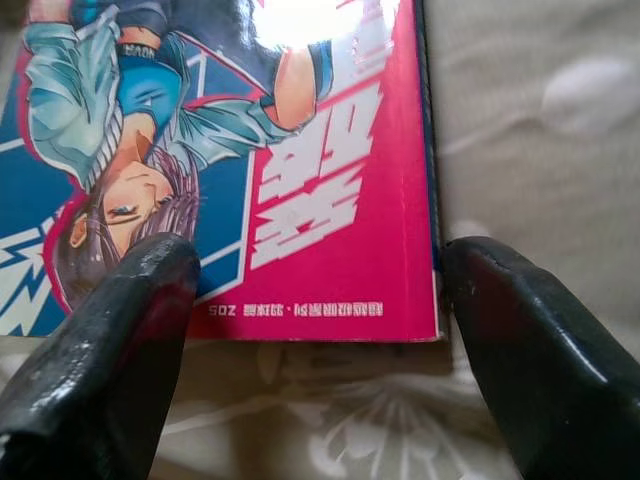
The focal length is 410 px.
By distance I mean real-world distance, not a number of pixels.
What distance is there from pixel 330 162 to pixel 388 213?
0.021 m

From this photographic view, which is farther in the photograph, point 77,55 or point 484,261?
point 77,55

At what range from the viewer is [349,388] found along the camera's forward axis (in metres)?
0.102

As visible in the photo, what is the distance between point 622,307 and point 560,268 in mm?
13

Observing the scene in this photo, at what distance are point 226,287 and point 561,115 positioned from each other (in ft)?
0.304

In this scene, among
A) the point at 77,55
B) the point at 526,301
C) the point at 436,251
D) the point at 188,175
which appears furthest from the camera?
the point at 77,55

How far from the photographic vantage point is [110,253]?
0.118 m

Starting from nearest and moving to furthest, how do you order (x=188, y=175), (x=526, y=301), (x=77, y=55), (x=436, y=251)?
(x=526, y=301) → (x=436, y=251) → (x=188, y=175) → (x=77, y=55)

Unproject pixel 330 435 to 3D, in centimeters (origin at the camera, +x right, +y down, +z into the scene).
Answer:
(0.3, 5.1, 10.1)

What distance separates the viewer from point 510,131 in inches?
3.74

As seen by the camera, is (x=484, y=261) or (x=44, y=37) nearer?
(x=484, y=261)

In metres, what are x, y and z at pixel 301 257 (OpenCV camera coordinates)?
(-0.004, 0.006, 0.103)

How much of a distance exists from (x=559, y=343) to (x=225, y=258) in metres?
0.079

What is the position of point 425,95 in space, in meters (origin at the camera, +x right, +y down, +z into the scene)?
(0.029, -0.037, 0.105)

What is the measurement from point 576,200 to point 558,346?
4.1 cm

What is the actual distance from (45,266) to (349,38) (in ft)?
0.373

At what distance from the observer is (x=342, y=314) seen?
0.097m

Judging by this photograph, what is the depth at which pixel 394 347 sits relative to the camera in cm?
10.0

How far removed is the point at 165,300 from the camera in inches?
2.94

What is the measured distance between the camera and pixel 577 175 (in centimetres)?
8.8

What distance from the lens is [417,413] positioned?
0.095 metres

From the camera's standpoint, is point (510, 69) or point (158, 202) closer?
point (510, 69)

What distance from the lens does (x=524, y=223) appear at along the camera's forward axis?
0.294 feet
